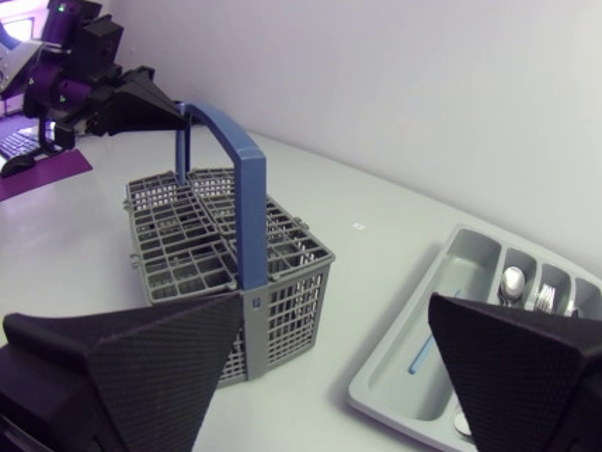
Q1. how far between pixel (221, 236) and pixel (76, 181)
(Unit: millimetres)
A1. Approx. 582 millimetres

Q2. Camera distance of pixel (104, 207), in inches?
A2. Approx. 20.4 inches

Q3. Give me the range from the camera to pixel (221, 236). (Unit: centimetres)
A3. Approx. 26.0 centimetres

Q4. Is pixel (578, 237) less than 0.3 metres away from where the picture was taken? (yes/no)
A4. No

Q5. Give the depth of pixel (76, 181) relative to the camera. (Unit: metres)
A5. Approx. 0.602 metres

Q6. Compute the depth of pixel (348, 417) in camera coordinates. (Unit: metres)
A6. Approx. 0.244 metres

